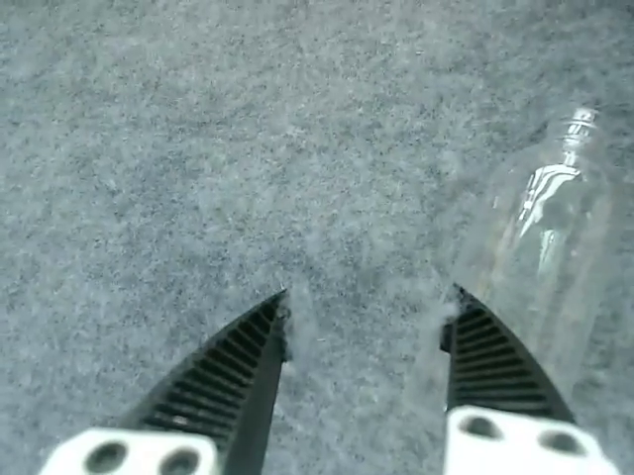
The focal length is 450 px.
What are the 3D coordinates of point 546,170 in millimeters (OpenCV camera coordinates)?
(86, -24, 167)

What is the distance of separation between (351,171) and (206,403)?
4.68 inches

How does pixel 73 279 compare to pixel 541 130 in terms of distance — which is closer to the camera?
pixel 541 130

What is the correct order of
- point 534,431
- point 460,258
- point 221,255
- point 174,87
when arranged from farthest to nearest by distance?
point 174,87, point 221,255, point 460,258, point 534,431

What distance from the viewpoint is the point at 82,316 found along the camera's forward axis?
0.624ft

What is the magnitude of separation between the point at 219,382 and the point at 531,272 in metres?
0.115

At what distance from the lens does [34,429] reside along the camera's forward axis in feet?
0.585

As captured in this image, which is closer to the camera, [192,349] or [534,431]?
[534,431]

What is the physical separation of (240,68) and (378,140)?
3.16 inches

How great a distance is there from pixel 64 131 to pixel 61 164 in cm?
1.9

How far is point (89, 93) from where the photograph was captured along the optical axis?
0.762 ft

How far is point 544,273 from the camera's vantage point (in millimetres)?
155

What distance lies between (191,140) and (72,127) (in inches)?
2.70

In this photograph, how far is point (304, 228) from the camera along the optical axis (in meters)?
0.181

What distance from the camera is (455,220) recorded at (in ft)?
0.553

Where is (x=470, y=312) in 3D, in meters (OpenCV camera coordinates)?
(0.039, 0.019, 0.114)

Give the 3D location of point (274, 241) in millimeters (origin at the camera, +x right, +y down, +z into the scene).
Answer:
(-17, 2, 182)

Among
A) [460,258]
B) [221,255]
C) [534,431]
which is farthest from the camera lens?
[221,255]

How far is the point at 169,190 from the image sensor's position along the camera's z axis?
0.202m

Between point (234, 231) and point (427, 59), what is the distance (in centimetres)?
11.1

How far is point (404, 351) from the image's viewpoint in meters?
0.157

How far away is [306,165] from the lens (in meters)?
0.190

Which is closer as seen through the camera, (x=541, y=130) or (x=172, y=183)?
(x=541, y=130)
